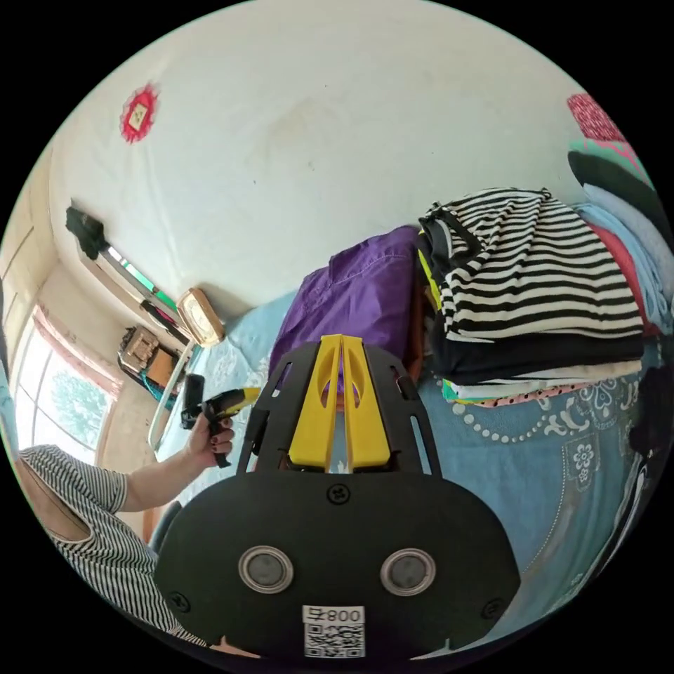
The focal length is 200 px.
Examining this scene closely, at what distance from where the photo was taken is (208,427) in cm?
29.2

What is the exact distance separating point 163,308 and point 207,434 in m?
1.479

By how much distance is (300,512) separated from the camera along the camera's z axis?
1.57 inches

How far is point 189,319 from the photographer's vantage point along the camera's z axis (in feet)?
3.336

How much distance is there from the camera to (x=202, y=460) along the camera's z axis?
0.281m

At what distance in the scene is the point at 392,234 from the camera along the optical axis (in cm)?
42.4

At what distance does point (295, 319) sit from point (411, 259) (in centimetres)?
30.6

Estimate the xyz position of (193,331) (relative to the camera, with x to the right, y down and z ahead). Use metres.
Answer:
(-0.933, -0.081, 1.066)

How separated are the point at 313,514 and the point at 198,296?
3.815 ft

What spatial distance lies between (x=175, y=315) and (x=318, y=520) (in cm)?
175.9

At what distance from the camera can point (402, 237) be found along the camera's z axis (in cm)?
39.6

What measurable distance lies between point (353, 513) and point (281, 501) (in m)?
0.020

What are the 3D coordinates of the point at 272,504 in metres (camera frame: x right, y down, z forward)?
(-0.018, 0.043, 0.041)

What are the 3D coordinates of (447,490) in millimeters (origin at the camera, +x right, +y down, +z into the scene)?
(32, 43, 43)

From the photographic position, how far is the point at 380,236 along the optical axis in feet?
1.464

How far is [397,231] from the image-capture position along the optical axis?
0.425 metres

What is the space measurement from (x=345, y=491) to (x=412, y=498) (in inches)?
0.75

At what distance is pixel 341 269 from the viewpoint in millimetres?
483
